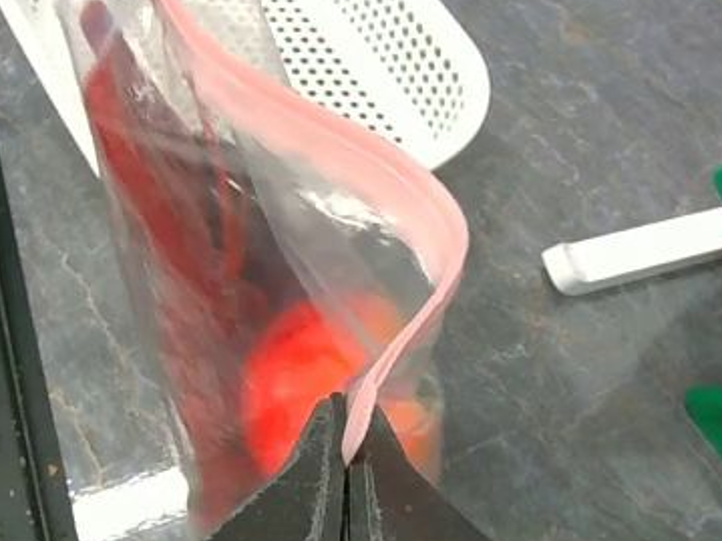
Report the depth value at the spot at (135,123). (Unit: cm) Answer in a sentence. The camera is separated from the spot at (135,123) by 20.2 centimetres.
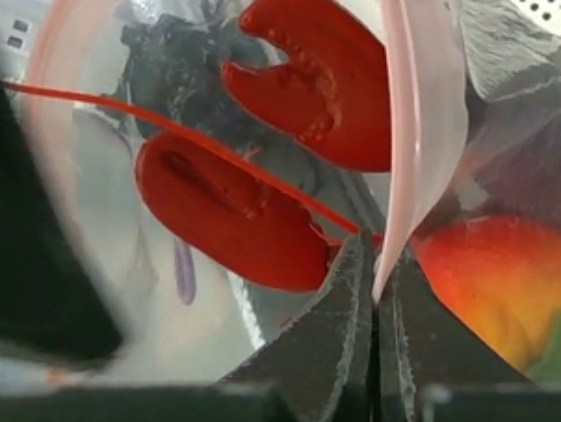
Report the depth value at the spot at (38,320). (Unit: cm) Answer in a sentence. The camera is separated from the spot at (38,320) by 15.4 centimetres.
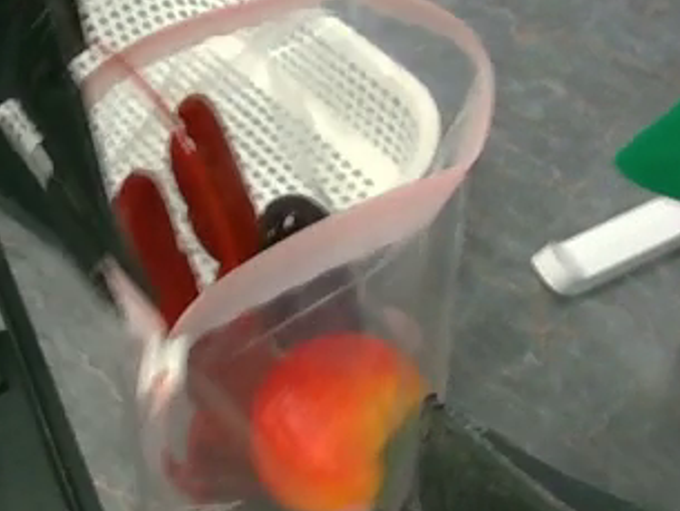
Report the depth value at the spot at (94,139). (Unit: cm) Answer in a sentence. The camera is separated from the spot at (94,139) by 22.4 centimetres.
